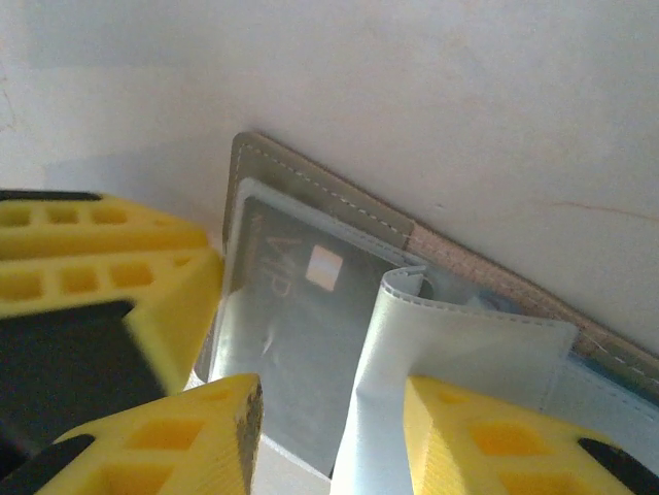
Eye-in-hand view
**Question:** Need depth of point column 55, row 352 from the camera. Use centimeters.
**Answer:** about 8.5 centimeters

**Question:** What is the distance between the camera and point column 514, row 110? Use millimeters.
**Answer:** about 77 millimeters

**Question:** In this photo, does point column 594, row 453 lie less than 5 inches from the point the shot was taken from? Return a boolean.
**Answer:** true

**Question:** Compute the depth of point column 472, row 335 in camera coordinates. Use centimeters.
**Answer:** about 8.4 centimeters

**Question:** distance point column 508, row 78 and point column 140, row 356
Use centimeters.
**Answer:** about 10.1 centimeters

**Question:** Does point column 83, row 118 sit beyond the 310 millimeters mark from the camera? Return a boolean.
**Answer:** false

